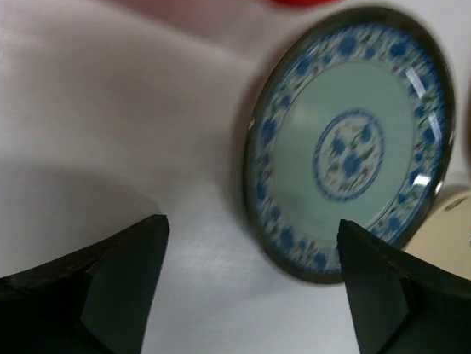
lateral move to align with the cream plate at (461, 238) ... right by 7 in
